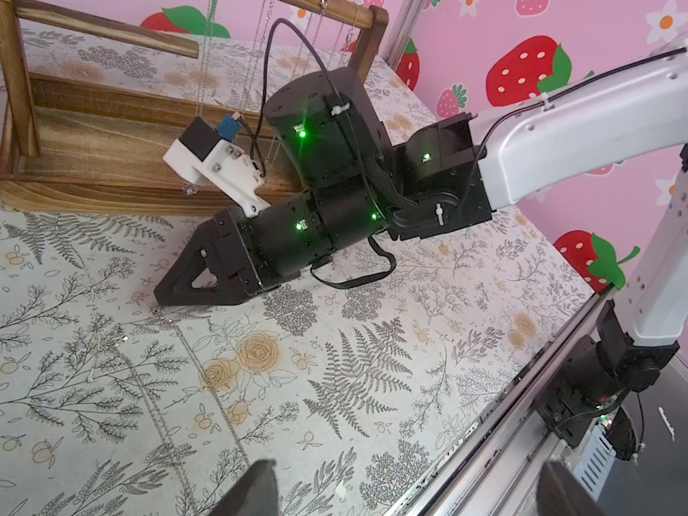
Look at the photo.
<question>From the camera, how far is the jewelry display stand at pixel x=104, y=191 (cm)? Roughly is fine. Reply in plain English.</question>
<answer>Somewhere near 44 cm.</answer>
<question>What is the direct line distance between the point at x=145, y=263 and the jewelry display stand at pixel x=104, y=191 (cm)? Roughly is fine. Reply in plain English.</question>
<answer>The distance is about 8 cm.</answer>
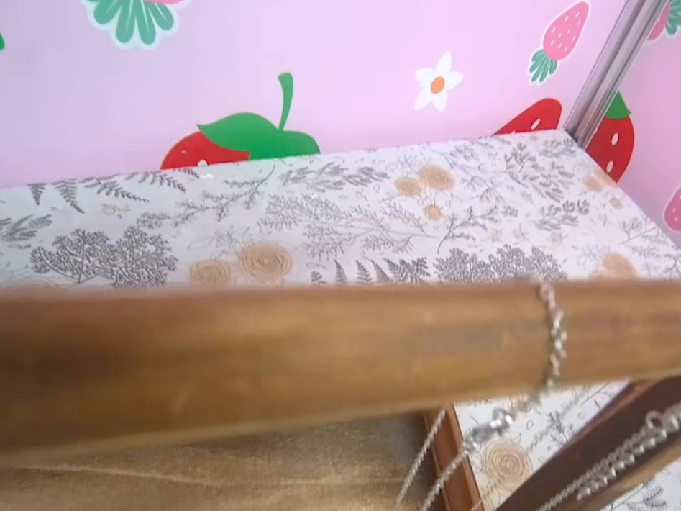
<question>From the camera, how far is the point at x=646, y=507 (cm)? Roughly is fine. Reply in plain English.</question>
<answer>Somewhere near 29 cm.</answer>
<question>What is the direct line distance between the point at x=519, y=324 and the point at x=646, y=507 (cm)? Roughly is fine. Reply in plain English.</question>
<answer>The distance is about 33 cm.</answer>
